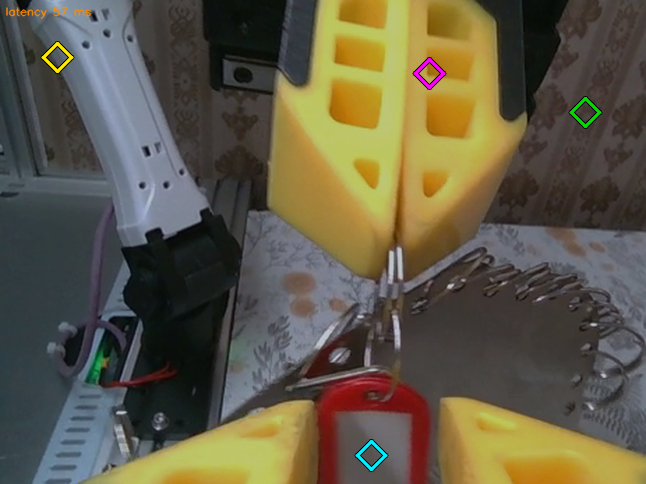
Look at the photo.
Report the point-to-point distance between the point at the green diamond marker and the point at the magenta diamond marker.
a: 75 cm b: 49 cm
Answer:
a
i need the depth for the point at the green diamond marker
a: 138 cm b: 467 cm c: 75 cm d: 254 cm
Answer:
c
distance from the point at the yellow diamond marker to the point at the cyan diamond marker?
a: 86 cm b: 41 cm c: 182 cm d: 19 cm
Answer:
b
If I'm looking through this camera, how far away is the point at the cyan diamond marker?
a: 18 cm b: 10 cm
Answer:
b
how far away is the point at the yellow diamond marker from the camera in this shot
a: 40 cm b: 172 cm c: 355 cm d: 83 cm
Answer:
a
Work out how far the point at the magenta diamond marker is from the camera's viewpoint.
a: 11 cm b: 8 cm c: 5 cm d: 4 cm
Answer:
a
